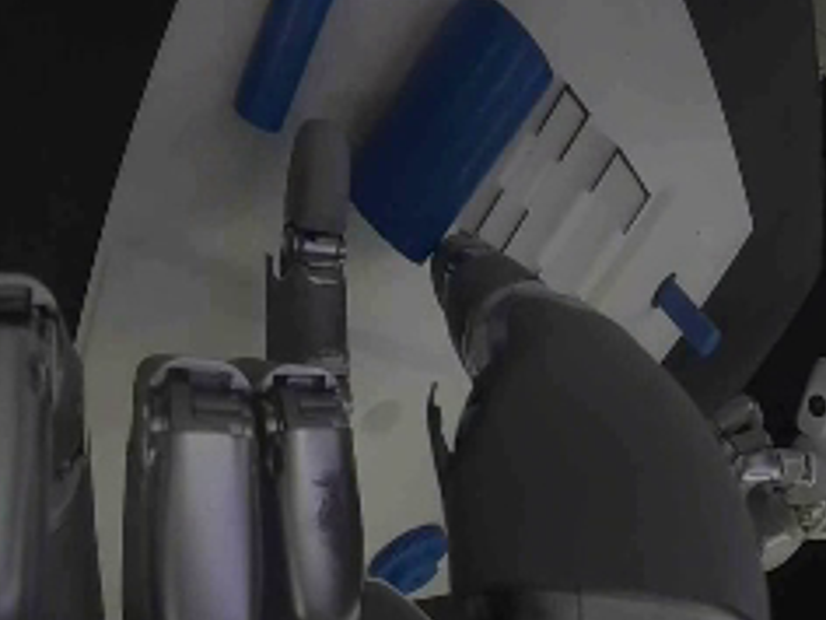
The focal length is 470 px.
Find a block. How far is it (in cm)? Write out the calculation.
Position in the image: (449, 120)
Edges: (397, 93), (496, 159)
Size in the image = √((496 - 397)² + (159 - 93)²) = 119 px
Actual size ≈ 3.1 cm
Distance from the camera = focal length × actual size / size in the image = 470 × 3.1 / 119 = 12.2 cm
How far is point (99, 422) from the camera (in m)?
0.156
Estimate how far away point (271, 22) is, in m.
0.104
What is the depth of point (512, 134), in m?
0.125
